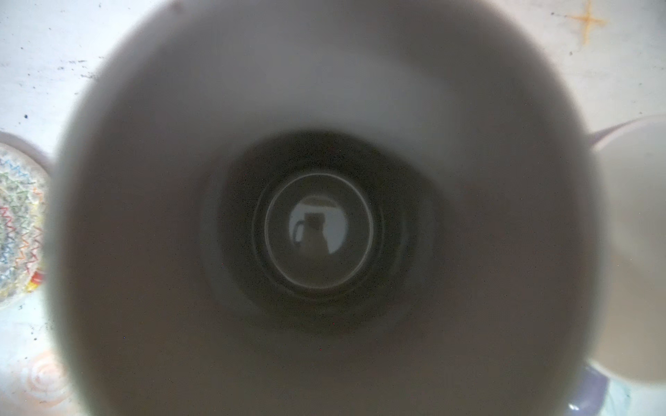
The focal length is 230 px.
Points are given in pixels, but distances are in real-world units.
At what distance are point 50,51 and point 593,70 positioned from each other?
0.382 meters

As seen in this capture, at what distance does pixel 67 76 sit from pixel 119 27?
46 millimetres

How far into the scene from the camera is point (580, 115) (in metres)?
0.165

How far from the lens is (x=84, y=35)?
15.7 cm

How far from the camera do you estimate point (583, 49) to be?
0.173 metres

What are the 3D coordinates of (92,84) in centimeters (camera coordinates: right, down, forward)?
(-12.9, -7.0, 12.9)

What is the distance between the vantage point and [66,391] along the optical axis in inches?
6.39

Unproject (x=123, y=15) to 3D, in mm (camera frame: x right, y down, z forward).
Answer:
(-136, -129, 158)

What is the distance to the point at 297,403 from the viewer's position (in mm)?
78

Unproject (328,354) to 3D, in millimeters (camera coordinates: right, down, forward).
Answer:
(1, 45, 83)

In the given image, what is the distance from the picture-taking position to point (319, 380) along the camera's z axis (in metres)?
0.071

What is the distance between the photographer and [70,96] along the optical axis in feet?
0.516

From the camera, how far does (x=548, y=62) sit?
0.145 metres

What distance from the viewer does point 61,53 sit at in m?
0.156
